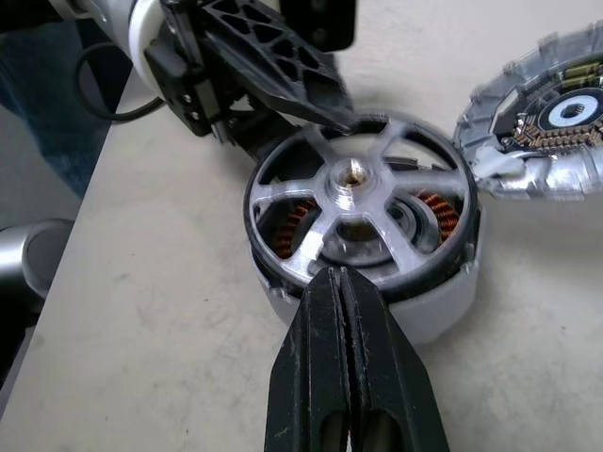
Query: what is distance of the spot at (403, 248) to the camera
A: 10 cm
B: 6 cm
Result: A: 10 cm
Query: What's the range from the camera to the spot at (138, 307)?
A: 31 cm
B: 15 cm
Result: B: 15 cm
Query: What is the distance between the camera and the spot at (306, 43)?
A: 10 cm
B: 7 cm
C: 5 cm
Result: A: 10 cm
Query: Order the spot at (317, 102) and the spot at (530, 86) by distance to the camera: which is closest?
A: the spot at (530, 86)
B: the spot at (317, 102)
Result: B: the spot at (317, 102)
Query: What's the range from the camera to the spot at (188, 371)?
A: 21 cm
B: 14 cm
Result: B: 14 cm
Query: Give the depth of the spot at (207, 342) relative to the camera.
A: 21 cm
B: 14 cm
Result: B: 14 cm
